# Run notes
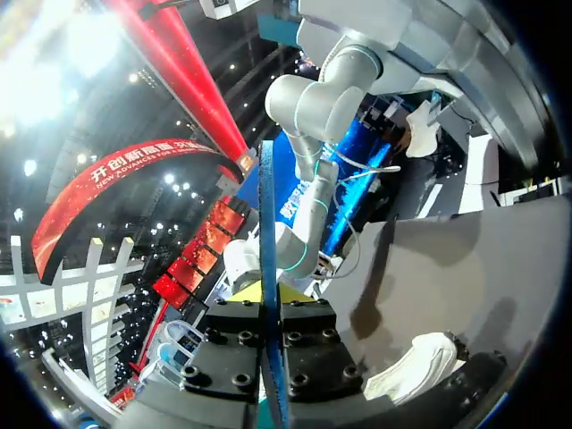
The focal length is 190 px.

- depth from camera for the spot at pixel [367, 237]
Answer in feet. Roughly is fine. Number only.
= 3
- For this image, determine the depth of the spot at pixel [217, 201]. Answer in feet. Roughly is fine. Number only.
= 23
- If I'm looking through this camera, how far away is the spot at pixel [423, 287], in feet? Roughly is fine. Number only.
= 1
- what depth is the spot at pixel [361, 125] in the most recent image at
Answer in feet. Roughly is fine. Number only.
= 8
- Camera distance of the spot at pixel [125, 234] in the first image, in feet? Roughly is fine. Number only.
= 13
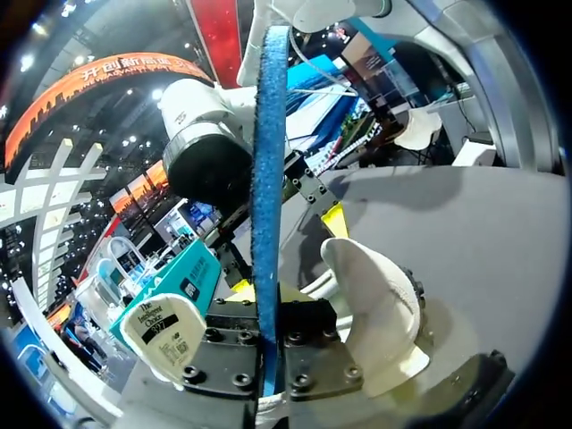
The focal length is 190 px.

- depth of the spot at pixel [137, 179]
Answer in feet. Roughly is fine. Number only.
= 18
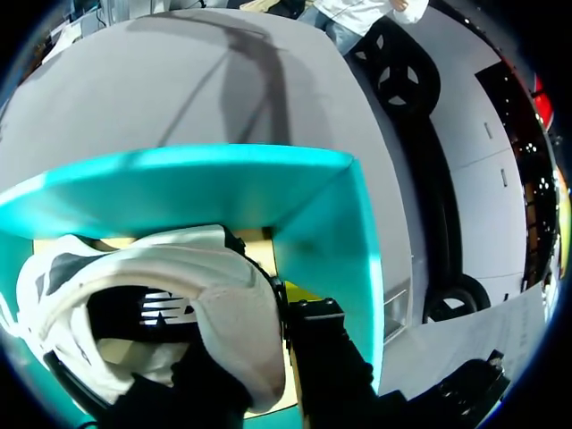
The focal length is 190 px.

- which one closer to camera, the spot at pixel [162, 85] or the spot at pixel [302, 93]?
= spot at pixel [162, 85]
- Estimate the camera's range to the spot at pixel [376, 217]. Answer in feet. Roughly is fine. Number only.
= 1
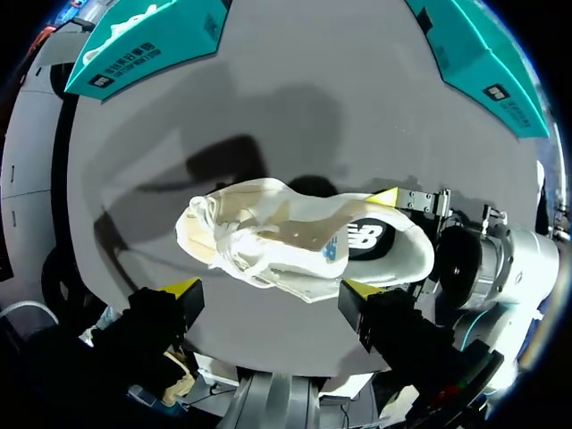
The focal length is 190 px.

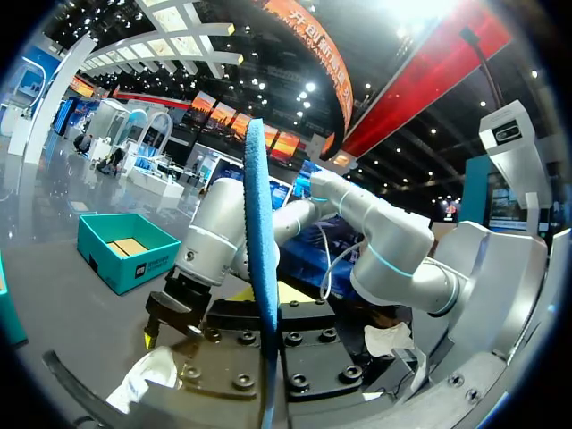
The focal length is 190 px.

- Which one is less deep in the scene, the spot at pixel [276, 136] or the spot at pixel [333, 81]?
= spot at pixel [333, 81]
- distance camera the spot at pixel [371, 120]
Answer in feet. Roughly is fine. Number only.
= 15
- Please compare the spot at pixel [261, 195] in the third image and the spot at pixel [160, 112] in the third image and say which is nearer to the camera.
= spot at pixel [261, 195] in the third image
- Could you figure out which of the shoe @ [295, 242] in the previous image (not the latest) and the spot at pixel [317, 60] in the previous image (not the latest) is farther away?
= spot at pixel [317, 60] in the previous image (not the latest)
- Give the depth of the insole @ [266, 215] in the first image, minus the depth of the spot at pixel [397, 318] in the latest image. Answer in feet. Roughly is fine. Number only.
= -10
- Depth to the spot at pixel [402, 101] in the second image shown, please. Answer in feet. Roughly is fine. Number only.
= 11
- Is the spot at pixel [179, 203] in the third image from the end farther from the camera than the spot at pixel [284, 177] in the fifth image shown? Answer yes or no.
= no
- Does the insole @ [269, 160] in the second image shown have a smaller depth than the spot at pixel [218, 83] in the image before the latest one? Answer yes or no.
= yes
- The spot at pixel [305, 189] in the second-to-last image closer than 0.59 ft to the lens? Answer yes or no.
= no
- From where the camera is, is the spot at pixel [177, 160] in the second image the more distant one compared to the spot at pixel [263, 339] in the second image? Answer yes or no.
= yes
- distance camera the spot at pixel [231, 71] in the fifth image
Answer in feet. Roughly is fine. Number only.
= 17
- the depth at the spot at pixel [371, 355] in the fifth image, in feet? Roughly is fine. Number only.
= 4
